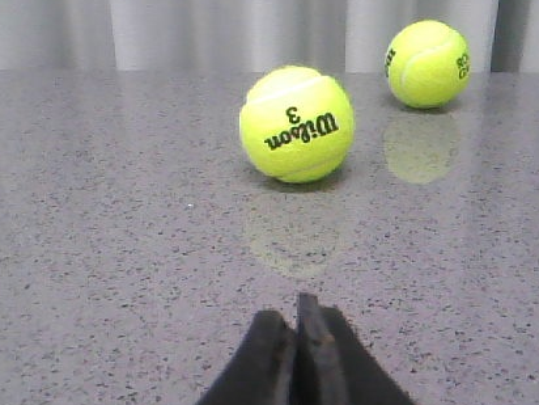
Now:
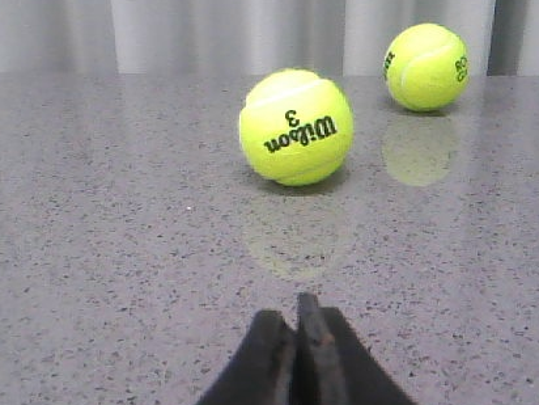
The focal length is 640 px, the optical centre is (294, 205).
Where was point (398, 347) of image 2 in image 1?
[400, 344]
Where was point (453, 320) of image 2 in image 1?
[455, 317]
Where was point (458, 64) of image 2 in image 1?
[459, 61]
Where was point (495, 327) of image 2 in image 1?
[497, 323]
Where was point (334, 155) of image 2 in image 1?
[335, 152]
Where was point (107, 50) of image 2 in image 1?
[108, 47]
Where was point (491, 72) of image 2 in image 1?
[493, 69]
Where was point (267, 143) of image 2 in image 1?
[268, 140]
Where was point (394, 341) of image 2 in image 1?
[396, 337]
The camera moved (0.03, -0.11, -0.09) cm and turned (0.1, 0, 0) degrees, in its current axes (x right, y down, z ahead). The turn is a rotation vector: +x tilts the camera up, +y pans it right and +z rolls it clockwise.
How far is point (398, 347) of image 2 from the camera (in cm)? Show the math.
In image 1: (400, 344)
Lens distortion: small
With the camera's turn undone = (400, 344) rotated by (-0.1, 0, 0) degrees = (400, 345)
Parallax in x = 400 - 398 = 2 px, too small to triangulate
Estimated depth ≈ 24.8 cm
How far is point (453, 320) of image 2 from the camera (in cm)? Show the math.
In image 1: (455, 317)
Lens distortion: small
With the camera's turn undone = (455, 317) rotated by (-0.1, 0, 0) degrees = (455, 318)
Parallax in x = 455 - 453 = 2 px, too small to triangulate
Estimated depth ≈ 26.4 cm
